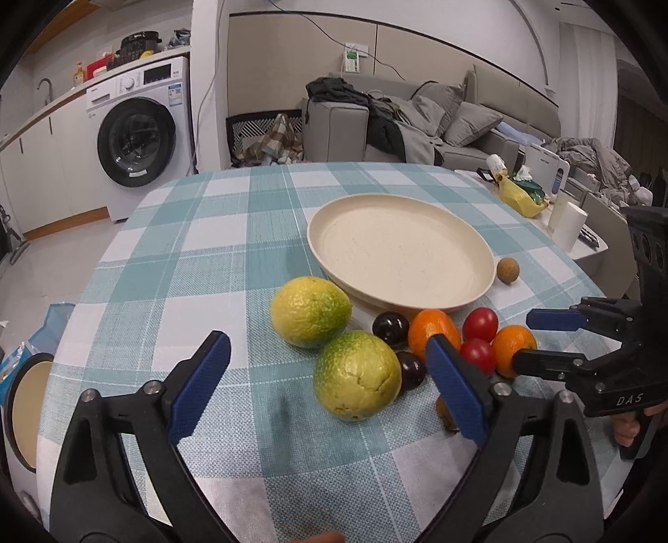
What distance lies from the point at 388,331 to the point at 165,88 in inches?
65.00

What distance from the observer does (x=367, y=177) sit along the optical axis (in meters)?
0.550

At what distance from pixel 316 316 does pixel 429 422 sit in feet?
0.400

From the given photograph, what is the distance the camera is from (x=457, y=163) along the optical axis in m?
1.543

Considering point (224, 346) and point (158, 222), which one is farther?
point (158, 222)

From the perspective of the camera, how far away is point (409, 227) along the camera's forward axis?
36.7 cm

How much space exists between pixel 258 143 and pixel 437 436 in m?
2.243

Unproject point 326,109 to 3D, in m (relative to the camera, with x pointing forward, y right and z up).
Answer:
(1.244, 0.000, 0.845)

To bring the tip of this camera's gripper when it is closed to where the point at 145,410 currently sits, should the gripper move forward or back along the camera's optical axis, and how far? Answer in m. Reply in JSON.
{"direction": "back", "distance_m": 0.079}

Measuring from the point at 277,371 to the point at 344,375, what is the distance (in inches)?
2.91

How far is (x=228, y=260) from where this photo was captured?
0.300 meters

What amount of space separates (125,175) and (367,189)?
1614 mm

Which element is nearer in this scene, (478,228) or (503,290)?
(503,290)

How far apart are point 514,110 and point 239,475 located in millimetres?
3533

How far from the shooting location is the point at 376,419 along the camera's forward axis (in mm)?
161

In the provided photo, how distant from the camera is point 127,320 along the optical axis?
8.19 inches

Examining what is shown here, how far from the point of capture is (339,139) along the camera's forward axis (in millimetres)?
1307

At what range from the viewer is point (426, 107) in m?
1.589

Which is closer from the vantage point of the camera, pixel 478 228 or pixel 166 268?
pixel 166 268

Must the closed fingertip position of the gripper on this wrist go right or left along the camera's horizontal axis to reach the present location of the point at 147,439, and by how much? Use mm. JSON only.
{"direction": "left", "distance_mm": 45}

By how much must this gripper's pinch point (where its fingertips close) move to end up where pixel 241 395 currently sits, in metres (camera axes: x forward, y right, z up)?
(0.041, -0.065, -0.067)

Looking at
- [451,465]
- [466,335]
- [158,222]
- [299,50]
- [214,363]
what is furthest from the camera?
[299,50]

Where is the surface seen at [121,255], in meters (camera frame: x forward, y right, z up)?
(0.293, -0.305, 0.010)

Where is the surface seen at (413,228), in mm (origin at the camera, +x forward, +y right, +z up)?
(366, 128, 51)

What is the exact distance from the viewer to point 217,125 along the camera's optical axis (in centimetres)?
138.9

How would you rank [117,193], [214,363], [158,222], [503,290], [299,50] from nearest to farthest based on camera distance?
[214,363] < [503,290] < [158,222] < [117,193] < [299,50]

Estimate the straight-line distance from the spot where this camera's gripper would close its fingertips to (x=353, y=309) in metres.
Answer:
0.122
